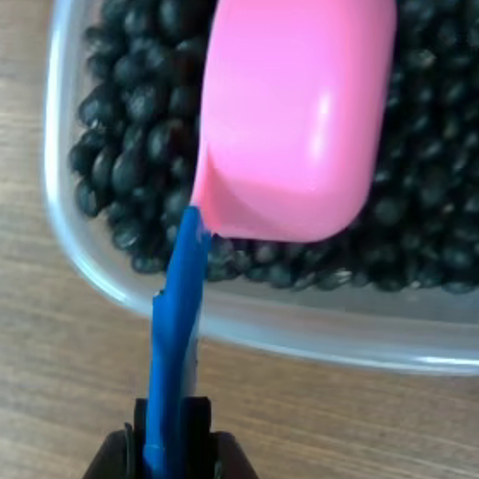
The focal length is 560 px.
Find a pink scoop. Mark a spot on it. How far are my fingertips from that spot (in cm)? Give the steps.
Where the fingertips would meet: at (173, 461), depth ≈ 9.5 cm
Pink scoop: at (301, 50), depth ≈ 12.2 cm
Forward = object depth - fingertip depth = 12.2 - 9.5 = 2.7 cm
Right of the fingertips ≈ 2.8 cm
Down from the fingertips ≈ -8.0 cm
Distance = sqrt(forward^2 + right^2 + down^2) = sqrt(2.7^2 + 2.8^2 + (-8.0)^2) = 8.9 cm
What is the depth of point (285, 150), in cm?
12.5
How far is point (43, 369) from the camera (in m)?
0.232
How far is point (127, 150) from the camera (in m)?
0.142
